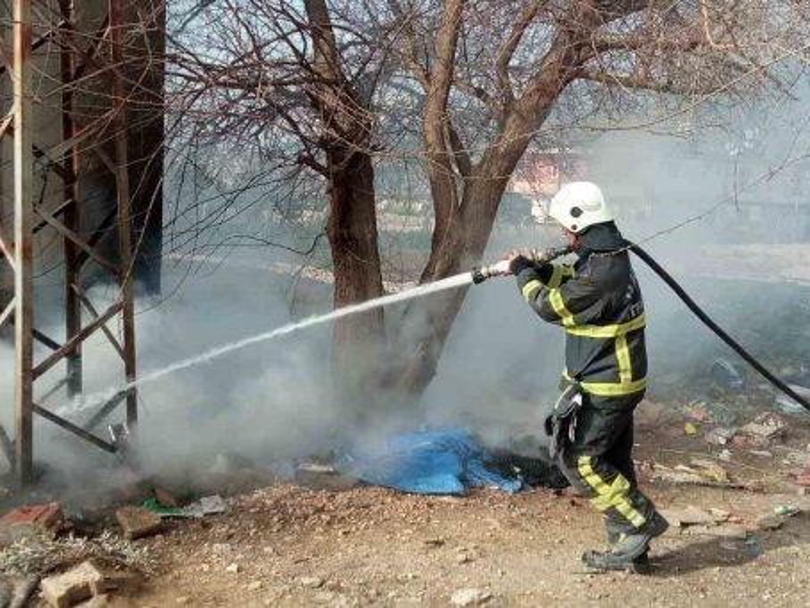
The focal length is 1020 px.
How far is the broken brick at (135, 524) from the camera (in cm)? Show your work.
Endpoints: (115, 520), (163, 520)
True size ≈ 24.1 cm
Size in the image = 163 - 115 = 48 px
Distance = focal length · true size / size in the image = 1020 · 24.1 / 48 = 512.1 cm
